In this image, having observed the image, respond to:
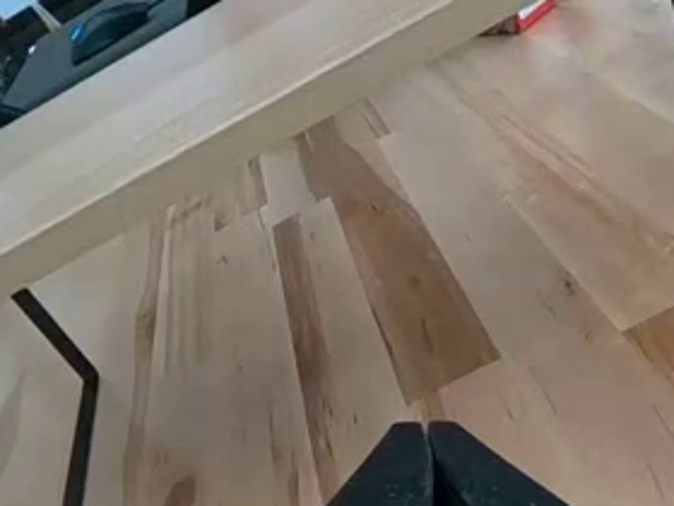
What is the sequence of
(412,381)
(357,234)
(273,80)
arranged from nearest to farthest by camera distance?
(273,80), (412,381), (357,234)

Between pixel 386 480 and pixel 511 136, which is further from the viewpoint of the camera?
pixel 511 136

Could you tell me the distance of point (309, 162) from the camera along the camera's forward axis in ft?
1.937

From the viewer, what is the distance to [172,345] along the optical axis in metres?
0.457

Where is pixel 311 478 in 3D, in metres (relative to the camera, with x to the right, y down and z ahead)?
(-0.010, 0.091, 0.311)

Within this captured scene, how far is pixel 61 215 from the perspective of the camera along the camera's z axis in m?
0.227

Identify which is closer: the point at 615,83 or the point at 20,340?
the point at 615,83

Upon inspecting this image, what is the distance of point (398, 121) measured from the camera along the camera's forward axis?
0.571 meters

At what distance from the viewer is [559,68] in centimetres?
51.8

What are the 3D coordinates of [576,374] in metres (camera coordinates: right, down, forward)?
(0.090, 0.046, 0.289)

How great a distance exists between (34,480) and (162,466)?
3.52 inches

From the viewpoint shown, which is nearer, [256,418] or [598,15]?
[256,418]

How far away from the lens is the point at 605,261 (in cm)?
33.4

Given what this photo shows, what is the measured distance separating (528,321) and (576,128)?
0.524 feet

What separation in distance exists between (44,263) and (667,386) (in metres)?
0.206

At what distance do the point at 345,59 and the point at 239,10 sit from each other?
0.481ft

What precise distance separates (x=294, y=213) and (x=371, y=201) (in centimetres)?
6.4

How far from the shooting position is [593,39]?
1.735ft

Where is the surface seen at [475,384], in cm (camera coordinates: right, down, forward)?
(5.6, 5.3, 31.0)

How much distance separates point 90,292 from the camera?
1.920 feet

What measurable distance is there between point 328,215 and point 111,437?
0.622ft

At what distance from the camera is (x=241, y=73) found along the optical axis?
0.844 feet

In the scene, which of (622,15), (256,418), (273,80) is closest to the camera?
(273,80)
